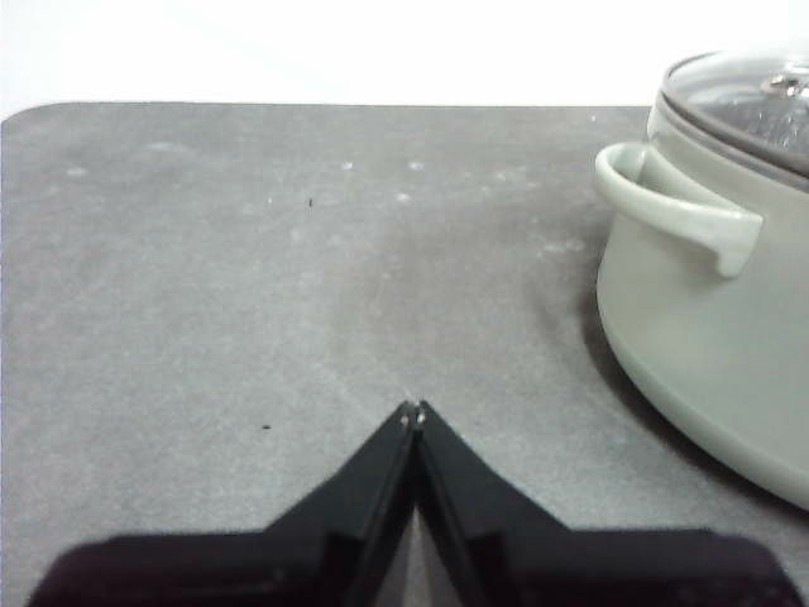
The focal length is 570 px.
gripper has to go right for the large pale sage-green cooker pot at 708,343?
Yes
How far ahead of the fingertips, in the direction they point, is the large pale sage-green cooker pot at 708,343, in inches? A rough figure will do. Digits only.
4
